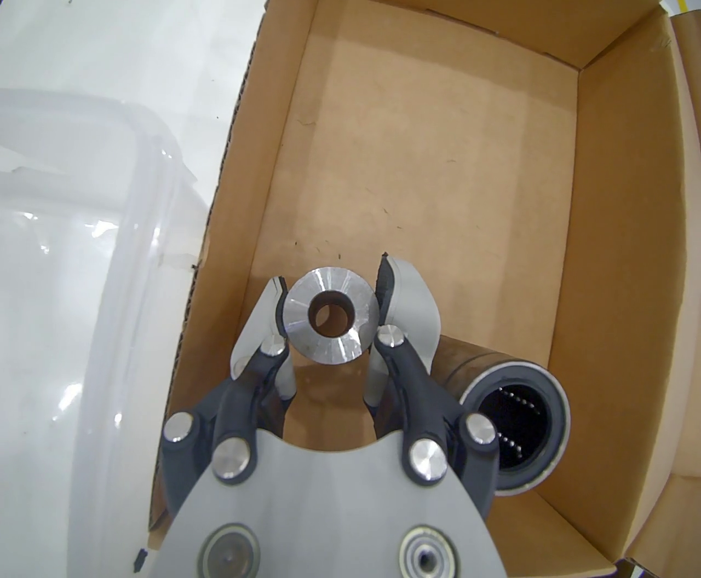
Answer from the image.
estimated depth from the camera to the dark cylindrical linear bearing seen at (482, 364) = 10.0 centimetres
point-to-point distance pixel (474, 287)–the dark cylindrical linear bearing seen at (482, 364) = 7.9 centimetres
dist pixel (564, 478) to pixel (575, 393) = 5.0 centimetres
